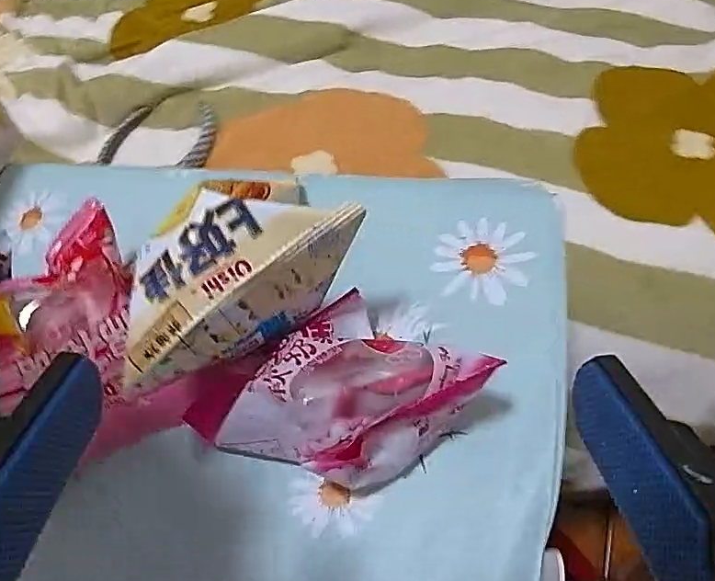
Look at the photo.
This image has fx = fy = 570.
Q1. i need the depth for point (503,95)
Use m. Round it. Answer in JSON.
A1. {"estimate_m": 0.59}

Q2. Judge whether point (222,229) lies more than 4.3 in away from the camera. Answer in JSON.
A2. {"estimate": true}

